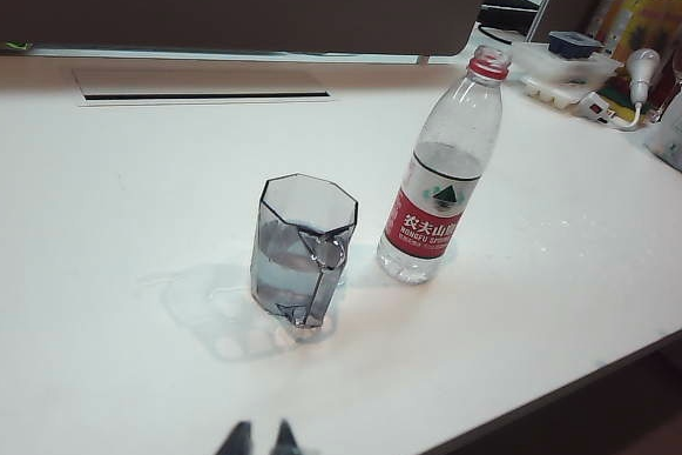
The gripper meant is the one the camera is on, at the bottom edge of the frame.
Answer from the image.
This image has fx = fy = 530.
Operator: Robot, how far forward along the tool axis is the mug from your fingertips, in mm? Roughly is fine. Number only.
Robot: 280
